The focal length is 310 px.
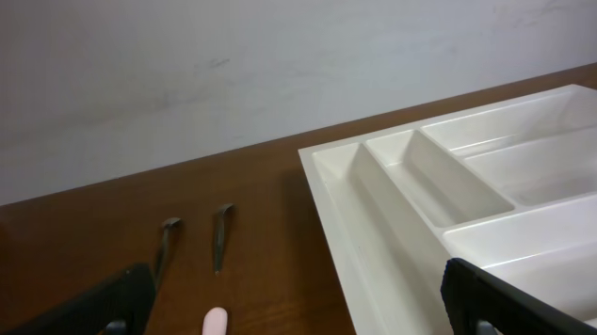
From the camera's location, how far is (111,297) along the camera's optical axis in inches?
2.95

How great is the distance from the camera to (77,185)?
60.8cm

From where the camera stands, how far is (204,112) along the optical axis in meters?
0.585

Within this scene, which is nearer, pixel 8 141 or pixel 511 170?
pixel 511 170

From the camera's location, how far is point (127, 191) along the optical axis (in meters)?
0.547

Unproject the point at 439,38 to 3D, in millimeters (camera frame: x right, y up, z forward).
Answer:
(277, 254, 594)

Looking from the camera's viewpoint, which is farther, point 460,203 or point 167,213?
point 167,213

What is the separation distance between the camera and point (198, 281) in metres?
0.330

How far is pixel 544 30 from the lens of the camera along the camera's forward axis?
620 mm

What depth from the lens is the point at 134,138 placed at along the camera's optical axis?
0.582 meters

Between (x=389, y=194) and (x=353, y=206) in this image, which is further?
(x=353, y=206)

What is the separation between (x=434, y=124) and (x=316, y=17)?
28.3 cm

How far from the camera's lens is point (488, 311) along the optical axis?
0.073m

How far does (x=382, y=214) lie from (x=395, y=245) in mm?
50

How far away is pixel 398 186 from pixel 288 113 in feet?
1.097

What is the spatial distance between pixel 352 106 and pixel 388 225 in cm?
33.3

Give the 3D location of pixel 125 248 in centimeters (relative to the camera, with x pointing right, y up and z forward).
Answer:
(-22.9, -10.8, 40.4)

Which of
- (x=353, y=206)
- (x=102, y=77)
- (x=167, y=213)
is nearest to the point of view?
(x=353, y=206)

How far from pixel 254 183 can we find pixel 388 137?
0.707 feet

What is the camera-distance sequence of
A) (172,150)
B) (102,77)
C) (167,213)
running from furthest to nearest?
(172,150) → (102,77) → (167,213)

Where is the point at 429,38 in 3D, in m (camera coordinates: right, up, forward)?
(0.257, 0.253, 0.591)

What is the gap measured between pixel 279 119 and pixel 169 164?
238 millimetres

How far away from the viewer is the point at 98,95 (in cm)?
53.9
